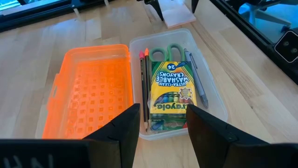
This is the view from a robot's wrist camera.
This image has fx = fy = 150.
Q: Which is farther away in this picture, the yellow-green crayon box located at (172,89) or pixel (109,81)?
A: pixel (109,81)
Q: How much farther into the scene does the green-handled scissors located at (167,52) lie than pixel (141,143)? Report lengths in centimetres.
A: 9.8
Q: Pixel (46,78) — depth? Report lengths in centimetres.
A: 35.6
